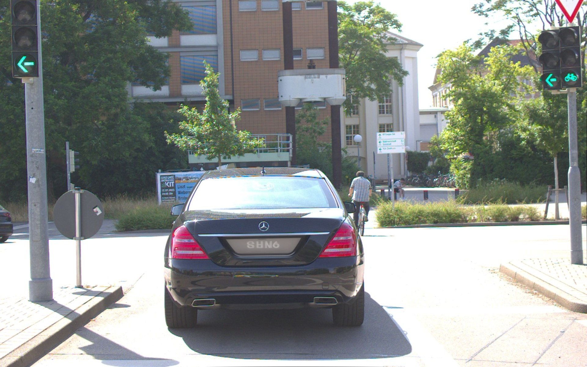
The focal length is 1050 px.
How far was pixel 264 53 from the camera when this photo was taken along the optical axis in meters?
78.8

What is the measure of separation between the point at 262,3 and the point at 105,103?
3061 centimetres

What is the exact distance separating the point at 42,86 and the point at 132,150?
5291mm

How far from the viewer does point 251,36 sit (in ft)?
251

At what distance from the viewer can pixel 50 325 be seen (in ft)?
31.0

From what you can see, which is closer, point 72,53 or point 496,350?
point 496,350

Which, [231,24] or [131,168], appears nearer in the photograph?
[131,168]

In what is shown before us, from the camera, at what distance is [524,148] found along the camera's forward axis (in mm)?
68070

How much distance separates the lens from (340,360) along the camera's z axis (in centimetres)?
834

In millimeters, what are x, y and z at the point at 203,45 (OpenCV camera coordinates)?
(-6478, -9808, 76888)

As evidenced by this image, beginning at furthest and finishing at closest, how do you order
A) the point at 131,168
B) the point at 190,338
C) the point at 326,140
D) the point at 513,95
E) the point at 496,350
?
1. the point at 513,95
2. the point at 326,140
3. the point at 131,168
4. the point at 190,338
5. the point at 496,350

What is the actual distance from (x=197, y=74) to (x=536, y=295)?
65956mm

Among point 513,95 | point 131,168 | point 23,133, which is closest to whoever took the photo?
point 23,133

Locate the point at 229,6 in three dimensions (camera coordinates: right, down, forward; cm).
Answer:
(-451, -1258, 7648)

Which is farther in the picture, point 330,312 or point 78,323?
point 78,323

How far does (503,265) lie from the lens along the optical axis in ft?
50.6

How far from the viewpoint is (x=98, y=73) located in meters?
50.8

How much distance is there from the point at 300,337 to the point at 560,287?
4.08m

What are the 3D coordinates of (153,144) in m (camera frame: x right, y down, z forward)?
(-6.82, -1.74, 51.82)

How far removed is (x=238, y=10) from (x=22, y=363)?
70289mm

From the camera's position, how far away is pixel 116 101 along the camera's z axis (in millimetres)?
49666

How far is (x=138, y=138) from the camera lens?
50.3m

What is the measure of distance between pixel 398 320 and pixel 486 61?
194 feet
